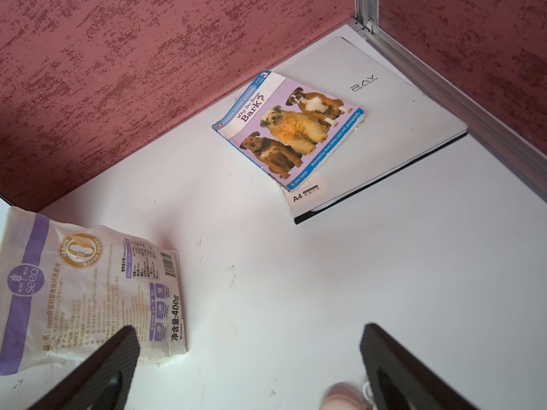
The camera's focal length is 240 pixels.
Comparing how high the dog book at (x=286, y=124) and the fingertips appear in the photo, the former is higher.
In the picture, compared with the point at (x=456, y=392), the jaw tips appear higher.
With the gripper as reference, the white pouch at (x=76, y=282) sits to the left.
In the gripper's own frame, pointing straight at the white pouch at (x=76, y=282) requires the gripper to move down.
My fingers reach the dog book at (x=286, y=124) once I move 63 millimetres to the right, 26 millimetres up and 342 millimetres forward.
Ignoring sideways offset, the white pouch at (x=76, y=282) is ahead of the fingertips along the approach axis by 130 millimetres.
